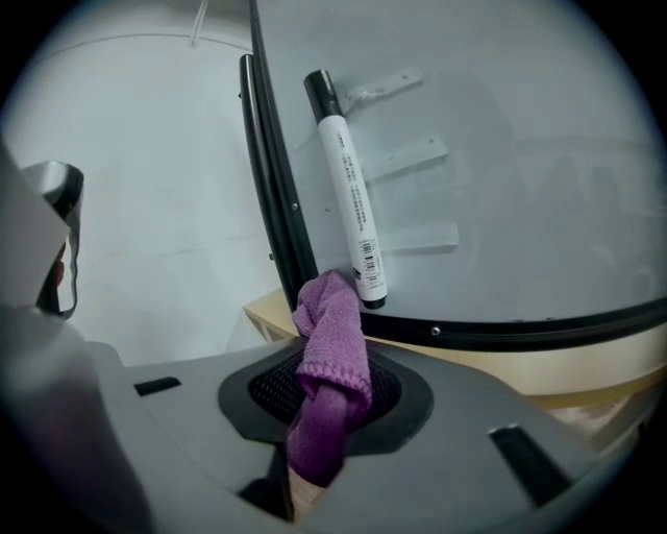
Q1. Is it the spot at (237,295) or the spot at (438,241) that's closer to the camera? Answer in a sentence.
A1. In this photo, of the spot at (237,295) and the spot at (438,241), the one closer to the camera is the spot at (438,241).

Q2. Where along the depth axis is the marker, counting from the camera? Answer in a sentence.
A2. The image puts the marker at a depth of 7.9 cm.

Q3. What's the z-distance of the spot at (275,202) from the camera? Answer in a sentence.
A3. From the viewpoint of this photo, the spot at (275,202) is 12.6 cm away.

